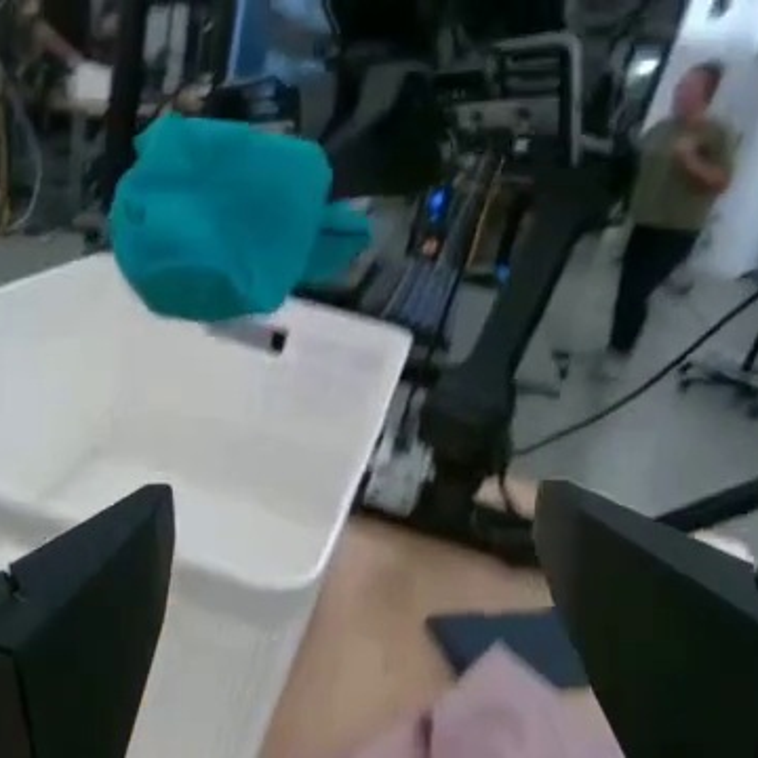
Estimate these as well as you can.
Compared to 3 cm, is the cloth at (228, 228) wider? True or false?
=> true
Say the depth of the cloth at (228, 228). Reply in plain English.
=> The cloth at (228, 228) lies at roughly 23.1 cm from the camera.
